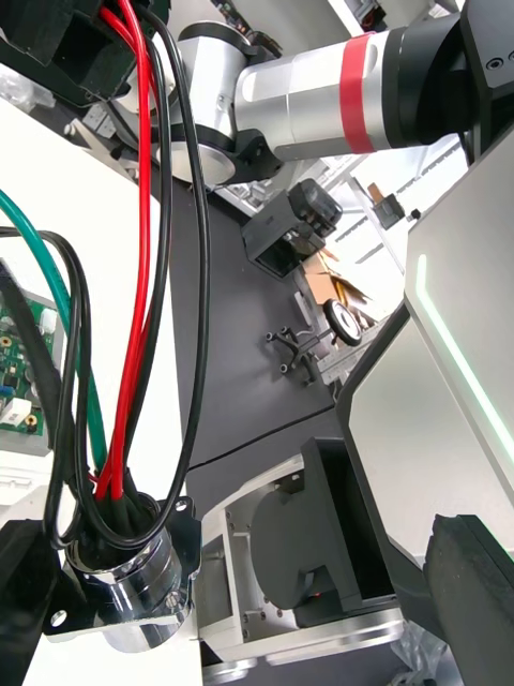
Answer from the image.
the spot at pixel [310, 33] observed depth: 2702 millimetres
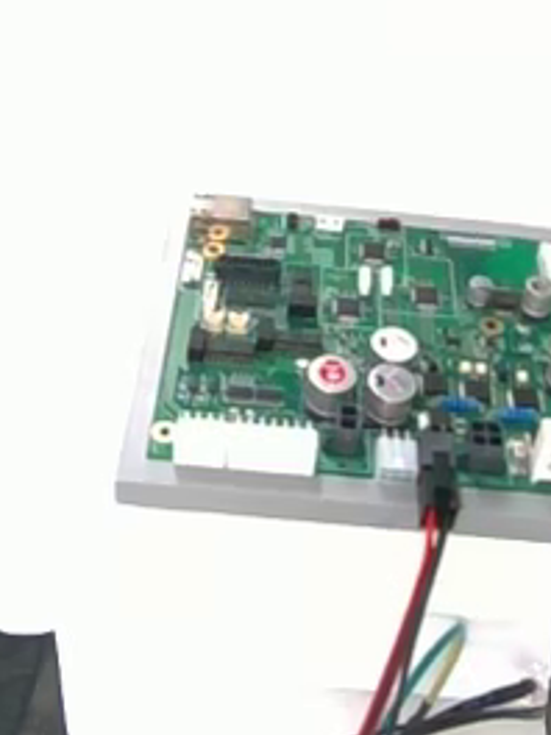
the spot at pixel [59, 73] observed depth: 805 millimetres
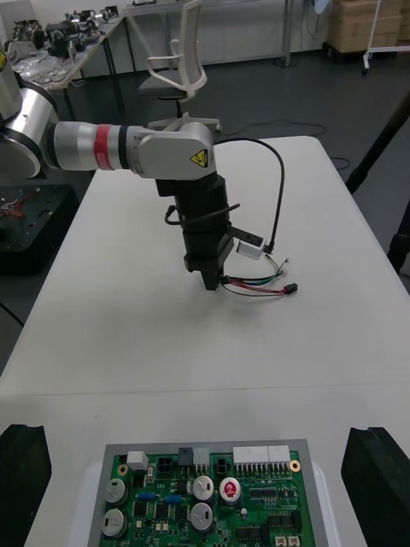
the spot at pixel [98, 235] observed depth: 828 millimetres
